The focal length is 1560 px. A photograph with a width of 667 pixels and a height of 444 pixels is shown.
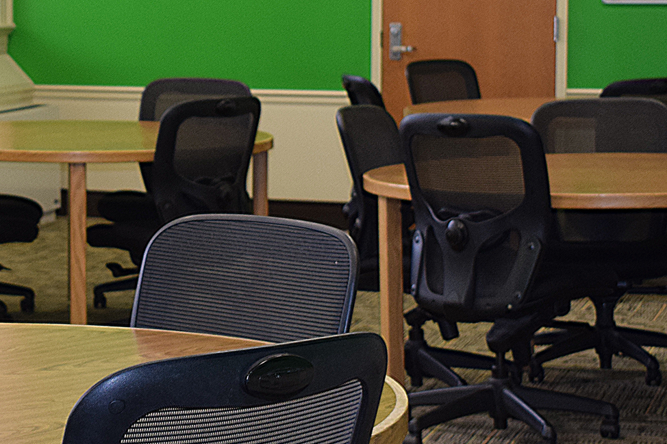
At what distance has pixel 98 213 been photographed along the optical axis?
6.21m

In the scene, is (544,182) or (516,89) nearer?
(544,182)

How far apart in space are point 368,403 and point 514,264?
2682mm

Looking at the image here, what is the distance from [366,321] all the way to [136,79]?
3338mm

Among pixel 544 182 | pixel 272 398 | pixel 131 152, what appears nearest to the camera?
pixel 272 398

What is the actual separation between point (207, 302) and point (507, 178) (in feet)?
5.73

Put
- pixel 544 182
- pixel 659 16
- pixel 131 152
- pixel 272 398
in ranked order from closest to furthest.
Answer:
pixel 272 398
pixel 544 182
pixel 131 152
pixel 659 16

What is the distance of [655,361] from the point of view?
551cm

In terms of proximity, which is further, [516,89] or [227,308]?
[516,89]

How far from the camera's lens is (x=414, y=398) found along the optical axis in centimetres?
475

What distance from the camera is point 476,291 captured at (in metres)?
4.42

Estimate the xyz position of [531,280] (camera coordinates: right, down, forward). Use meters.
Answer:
(0.53, 0.16, 4.35)

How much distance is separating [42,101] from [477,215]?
5.47 m

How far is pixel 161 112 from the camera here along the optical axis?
22.2ft

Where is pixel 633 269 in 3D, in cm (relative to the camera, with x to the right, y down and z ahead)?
(92, 14, 496)

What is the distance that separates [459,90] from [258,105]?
2298mm

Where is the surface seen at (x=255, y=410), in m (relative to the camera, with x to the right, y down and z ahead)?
(-0.08, 0.20, 1.65)

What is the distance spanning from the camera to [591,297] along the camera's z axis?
4.92 m

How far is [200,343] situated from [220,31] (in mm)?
6650

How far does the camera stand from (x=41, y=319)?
6.26 metres

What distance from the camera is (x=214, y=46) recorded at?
907 centimetres

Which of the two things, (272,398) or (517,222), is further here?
(517,222)

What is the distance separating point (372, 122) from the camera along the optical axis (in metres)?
5.24
